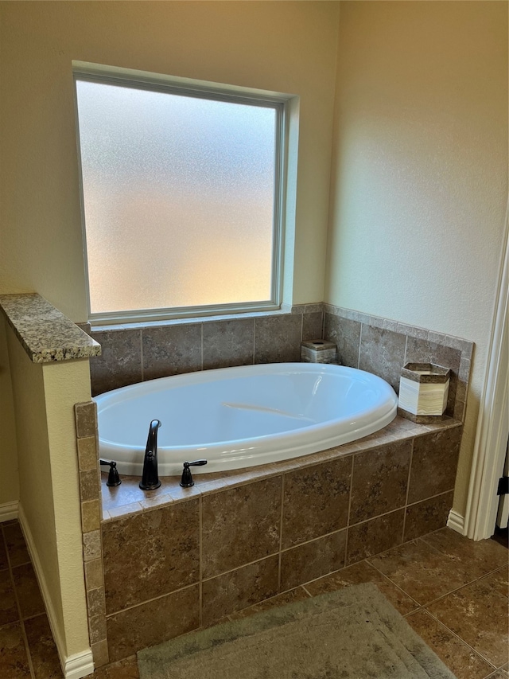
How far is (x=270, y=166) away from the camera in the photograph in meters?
2.93

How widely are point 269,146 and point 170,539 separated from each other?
219 centimetres

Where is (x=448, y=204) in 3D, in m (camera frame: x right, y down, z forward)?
(0.88, -0.61, 2.28)

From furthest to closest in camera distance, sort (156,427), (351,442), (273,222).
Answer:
(273,222)
(351,442)
(156,427)

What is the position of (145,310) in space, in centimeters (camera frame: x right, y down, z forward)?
(-58, -15, 267)

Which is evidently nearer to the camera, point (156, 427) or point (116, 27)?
point (156, 427)

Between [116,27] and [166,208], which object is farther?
[166,208]

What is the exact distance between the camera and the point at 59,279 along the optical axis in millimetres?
2301

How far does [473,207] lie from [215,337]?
1.42 meters

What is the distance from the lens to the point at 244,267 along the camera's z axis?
2.95m

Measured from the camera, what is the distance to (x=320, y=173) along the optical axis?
9.59ft

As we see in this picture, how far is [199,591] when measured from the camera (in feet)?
5.67

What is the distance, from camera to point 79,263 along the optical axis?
92.2 inches

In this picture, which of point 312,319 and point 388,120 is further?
point 312,319

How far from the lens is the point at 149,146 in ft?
8.34

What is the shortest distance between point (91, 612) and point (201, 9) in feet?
8.31

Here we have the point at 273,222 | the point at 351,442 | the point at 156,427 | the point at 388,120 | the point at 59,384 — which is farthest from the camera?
the point at 273,222

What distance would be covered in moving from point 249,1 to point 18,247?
1.63 meters

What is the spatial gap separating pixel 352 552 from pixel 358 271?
1.48 meters

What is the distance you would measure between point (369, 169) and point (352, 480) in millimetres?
1633

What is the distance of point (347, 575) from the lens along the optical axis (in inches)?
80.6

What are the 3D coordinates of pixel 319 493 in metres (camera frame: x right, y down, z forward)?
(0.25, 0.59, 1.94)

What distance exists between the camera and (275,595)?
1908 millimetres
